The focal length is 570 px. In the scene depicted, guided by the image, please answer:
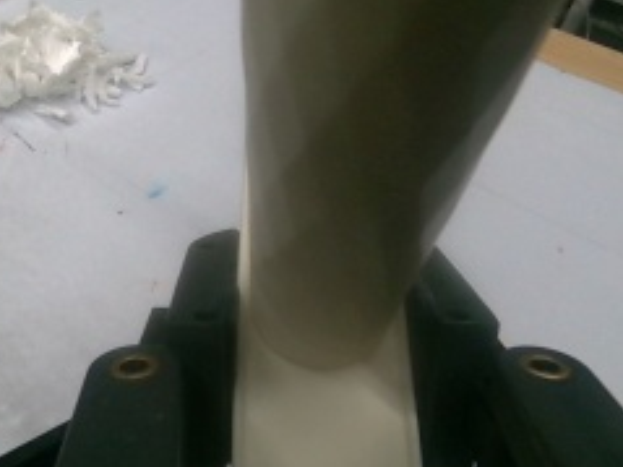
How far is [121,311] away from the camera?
240 millimetres

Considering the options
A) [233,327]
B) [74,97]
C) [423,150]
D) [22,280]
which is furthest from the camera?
[74,97]

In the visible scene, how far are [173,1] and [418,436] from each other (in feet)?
1.382

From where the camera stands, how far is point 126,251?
263 mm

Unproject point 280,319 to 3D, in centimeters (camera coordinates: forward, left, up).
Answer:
(8.1, 0.5, -1.2)

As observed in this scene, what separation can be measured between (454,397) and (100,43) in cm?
36.9

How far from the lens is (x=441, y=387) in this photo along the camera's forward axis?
3.14 inches

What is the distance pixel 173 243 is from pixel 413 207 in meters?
0.219

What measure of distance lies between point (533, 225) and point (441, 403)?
24.8 centimetres

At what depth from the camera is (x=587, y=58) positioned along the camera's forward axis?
18.54 inches

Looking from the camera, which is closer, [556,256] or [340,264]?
[340,264]

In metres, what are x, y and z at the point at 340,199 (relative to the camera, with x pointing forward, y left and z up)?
(0.063, -0.003, 0.004)

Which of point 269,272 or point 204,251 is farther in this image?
point 204,251

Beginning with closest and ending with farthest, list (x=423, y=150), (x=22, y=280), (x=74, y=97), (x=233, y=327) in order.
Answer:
1. (x=423, y=150)
2. (x=233, y=327)
3. (x=22, y=280)
4. (x=74, y=97)

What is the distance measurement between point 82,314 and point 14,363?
33 millimetres

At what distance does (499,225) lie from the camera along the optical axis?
0.305 metres

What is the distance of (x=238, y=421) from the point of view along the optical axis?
0.258ft

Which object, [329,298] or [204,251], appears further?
[204,251]

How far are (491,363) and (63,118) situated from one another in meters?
0.309

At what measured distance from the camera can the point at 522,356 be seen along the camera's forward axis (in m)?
0.076

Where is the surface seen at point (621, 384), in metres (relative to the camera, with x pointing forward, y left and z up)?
(0.248, -0.131, -0.064)

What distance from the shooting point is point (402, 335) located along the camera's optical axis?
8.9 centimetres

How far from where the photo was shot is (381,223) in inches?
2.61
